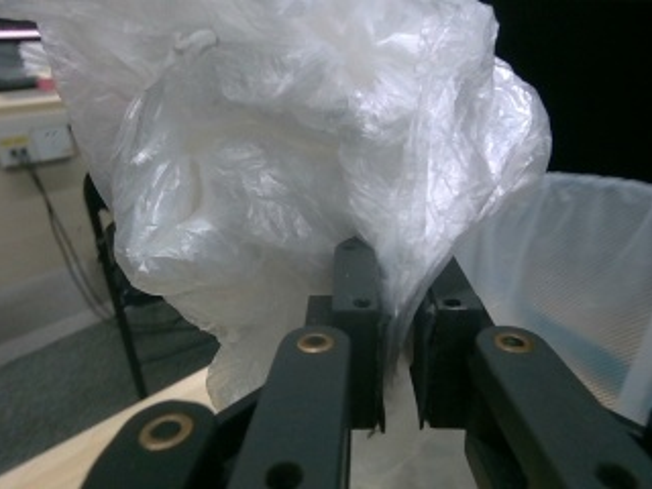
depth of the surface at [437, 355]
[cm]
8.1 cm.
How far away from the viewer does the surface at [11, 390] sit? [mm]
1386 mm.
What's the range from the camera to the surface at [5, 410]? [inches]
52.1 in.
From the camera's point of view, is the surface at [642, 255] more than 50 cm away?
No.
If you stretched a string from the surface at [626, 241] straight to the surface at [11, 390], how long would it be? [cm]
165.4 cm.
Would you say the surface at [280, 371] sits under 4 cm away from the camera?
No.
